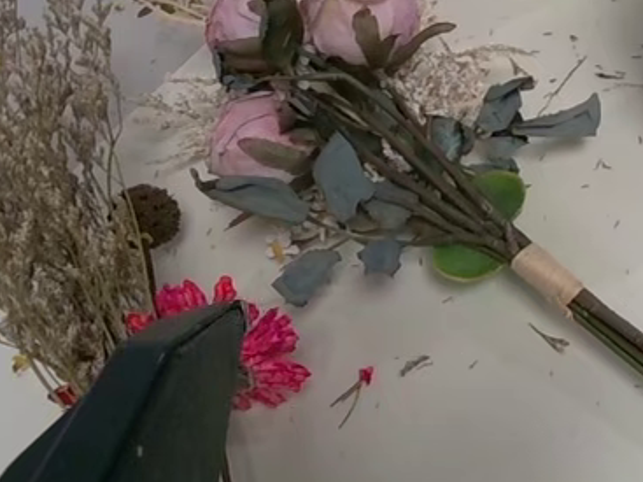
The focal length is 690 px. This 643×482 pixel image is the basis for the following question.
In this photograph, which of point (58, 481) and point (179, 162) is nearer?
point (58, 481)

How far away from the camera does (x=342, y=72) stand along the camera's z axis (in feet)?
0.85

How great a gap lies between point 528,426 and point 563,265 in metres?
0.06

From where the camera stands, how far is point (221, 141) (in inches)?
10.30

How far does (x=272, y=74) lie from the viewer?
0.855ft

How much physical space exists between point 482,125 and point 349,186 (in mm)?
57

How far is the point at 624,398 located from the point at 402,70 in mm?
152

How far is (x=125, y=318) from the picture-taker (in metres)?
0.23

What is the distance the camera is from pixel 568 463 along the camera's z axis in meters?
0.20

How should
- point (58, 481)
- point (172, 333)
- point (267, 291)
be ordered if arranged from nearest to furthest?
point (58, 481) < point (172, 333) < point (267, 291)

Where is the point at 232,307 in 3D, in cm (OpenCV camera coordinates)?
(-1.3, 1.0, 10.3)

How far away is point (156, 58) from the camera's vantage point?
0.38 meters

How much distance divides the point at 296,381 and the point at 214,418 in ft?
0.48

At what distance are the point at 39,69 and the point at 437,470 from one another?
192 mm

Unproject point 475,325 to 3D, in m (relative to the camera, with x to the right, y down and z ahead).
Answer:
(0.055, 0.030, 0.241)

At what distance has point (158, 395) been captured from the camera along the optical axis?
2.89 inches

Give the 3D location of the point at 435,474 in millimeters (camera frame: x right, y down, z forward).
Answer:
(37, 76, 219)

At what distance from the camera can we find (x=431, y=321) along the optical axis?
9.78 inches

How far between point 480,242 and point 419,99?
0.07 meters

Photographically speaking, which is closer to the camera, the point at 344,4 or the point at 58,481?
the point at 58,481

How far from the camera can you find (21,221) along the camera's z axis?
22.0cm

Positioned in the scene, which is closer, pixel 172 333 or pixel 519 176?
pixel 172 333

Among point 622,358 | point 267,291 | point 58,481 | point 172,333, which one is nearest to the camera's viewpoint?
point 58,481
